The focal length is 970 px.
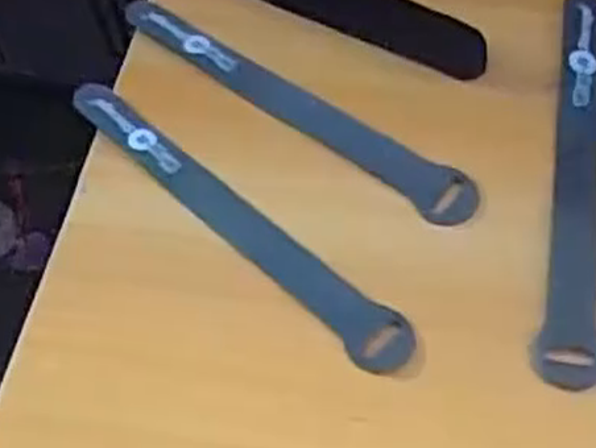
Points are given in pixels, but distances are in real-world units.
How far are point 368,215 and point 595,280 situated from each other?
99mm

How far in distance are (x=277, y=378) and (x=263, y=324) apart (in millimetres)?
25

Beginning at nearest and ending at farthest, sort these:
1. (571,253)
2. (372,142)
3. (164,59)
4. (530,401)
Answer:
1. (530,401)
2. (571,253)
3. (372,142)
4. (164,59)

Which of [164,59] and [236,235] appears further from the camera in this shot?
[164,59]

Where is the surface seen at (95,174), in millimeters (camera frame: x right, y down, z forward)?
(-93, -23, 445)

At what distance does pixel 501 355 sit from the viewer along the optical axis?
1.230 feet

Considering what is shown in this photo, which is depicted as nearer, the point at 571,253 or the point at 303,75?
the point at 571,253

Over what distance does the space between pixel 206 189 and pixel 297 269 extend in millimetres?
64

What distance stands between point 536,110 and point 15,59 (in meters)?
0.73

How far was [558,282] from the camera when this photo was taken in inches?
15.42

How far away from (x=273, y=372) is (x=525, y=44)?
0.21m

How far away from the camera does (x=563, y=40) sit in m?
0.47

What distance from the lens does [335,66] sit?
47.0 cm

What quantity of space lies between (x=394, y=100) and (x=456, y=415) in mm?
163

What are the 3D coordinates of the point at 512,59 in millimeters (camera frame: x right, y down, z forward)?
(103, -79, 463)

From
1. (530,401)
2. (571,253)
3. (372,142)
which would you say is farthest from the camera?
(372,142)

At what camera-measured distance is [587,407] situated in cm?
35.7

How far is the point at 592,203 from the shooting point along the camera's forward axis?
1.353 ft

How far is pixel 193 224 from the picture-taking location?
41.7 centimetres

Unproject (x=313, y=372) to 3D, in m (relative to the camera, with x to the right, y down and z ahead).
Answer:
(0.006, 0.057, 0.369)

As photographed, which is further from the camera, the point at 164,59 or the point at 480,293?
the point at 164,59

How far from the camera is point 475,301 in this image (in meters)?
0.39

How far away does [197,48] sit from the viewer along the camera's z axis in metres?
0.49
